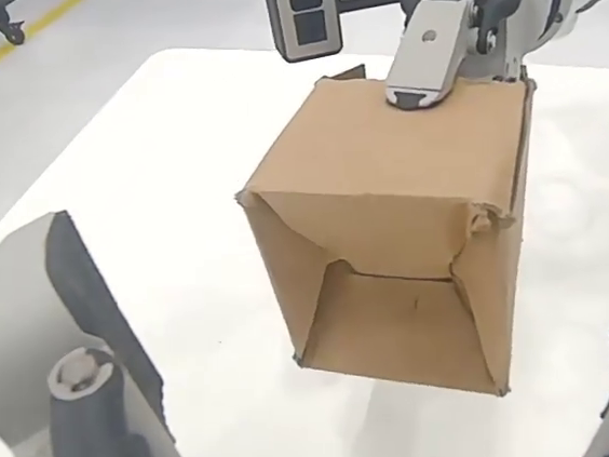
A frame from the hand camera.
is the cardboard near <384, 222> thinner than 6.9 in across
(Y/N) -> Y.
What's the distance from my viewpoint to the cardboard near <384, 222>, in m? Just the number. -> 0.153
